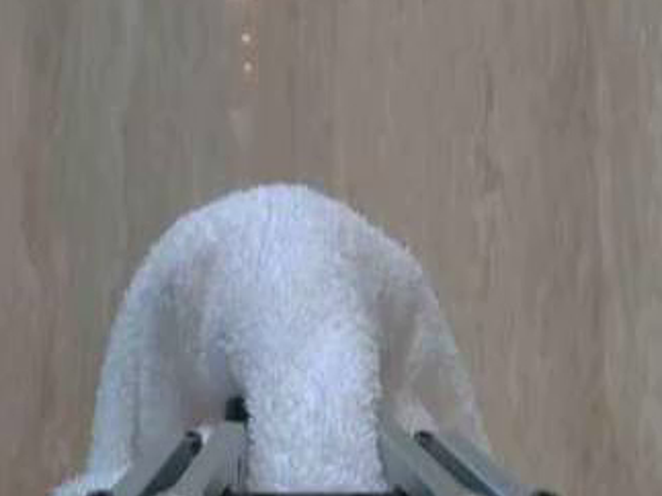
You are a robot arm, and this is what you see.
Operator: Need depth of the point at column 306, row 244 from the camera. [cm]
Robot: Depth: 20.4 centimetres.
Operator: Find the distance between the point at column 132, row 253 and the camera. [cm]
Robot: It's 39.7 centimetres away.
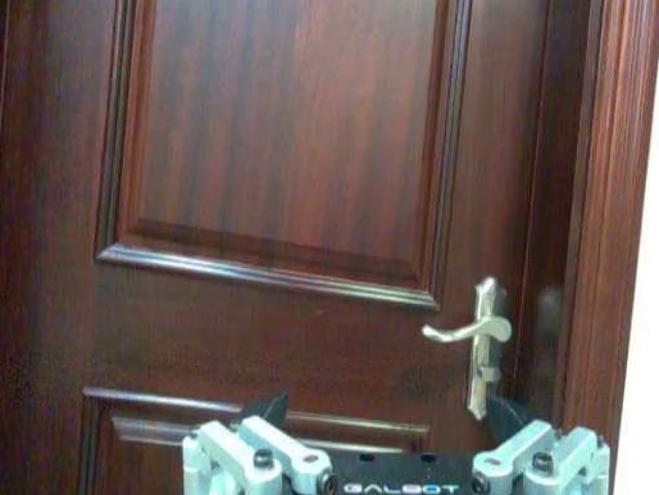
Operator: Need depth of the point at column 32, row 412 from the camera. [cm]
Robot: Depth: 55.6 centimetres.
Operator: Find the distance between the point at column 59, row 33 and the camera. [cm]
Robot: It's 54.6 centimetres away.
